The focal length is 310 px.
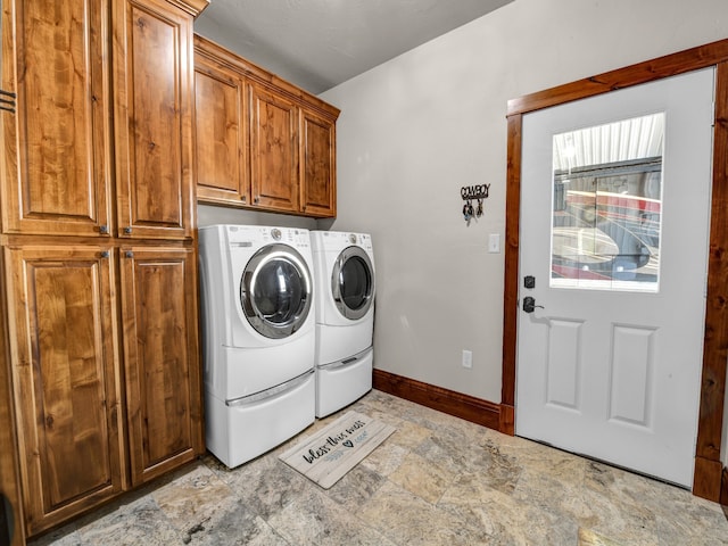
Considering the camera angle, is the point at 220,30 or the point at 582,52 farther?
the point at 220,30

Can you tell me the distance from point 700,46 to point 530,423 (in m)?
2.10

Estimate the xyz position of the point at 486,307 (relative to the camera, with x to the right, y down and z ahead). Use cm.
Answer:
(82, 23, 208)

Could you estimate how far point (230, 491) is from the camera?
1.52m

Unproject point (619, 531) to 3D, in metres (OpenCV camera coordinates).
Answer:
(1.06, 1.07, 1.30)

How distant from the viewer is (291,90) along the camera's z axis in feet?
7.95

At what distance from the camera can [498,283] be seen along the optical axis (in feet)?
6.63

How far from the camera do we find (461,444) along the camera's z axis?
191 cm

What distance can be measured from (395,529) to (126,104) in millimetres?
2190

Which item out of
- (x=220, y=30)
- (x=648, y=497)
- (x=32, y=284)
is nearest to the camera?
(x=32, y=284)

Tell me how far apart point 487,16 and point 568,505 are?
2744mm

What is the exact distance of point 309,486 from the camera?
157 cm

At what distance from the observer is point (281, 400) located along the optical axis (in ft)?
6.11

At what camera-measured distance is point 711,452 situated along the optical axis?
1461 mm

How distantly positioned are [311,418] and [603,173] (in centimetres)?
227

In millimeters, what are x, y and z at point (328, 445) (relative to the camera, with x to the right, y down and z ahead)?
(-217, 1046, 1895)

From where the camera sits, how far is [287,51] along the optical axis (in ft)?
7.66

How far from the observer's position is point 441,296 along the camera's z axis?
2275 mm

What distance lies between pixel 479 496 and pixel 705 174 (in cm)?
184

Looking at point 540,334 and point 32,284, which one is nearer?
point 32,284

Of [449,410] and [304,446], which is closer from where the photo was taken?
[304,446]

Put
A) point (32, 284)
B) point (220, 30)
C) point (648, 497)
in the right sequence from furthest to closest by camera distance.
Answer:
1. point (220, 30)
2. point (648, 497)
3. point (32, 284)

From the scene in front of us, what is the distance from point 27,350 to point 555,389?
2.53 meters
